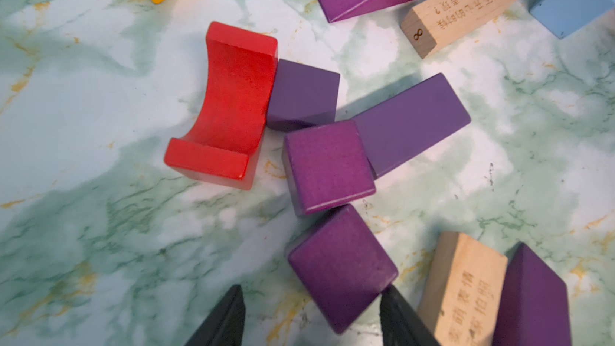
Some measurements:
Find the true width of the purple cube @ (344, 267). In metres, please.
0.03 meters

